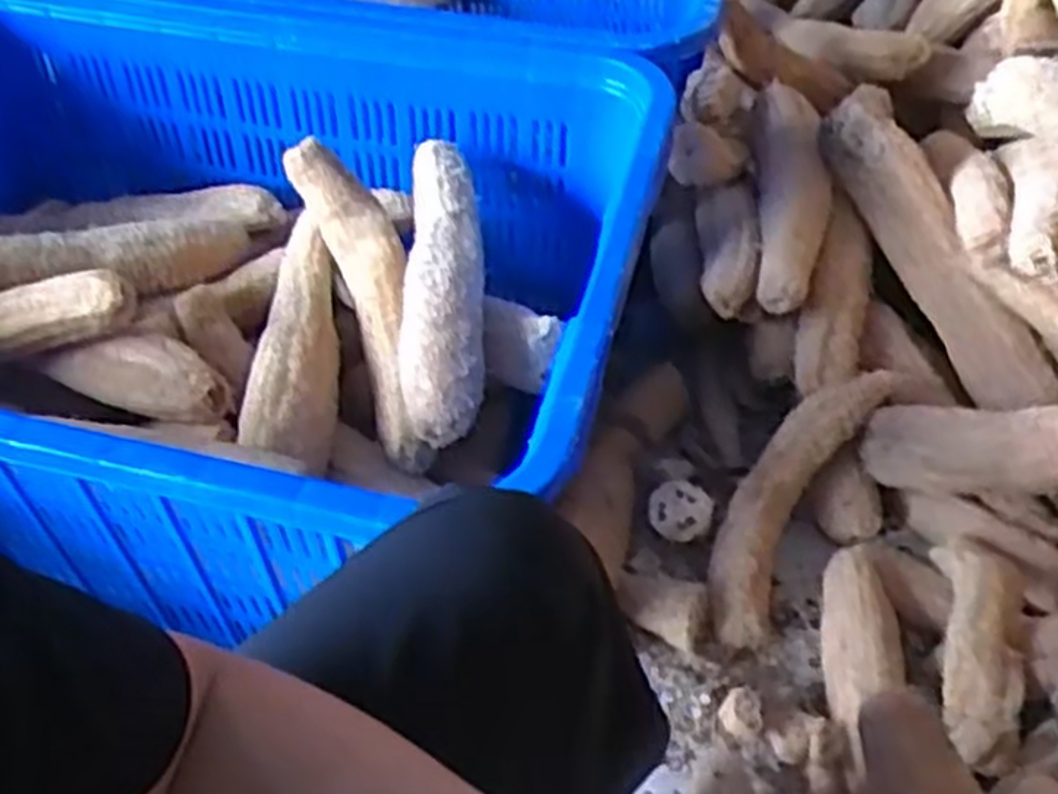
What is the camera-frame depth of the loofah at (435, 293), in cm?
92.5
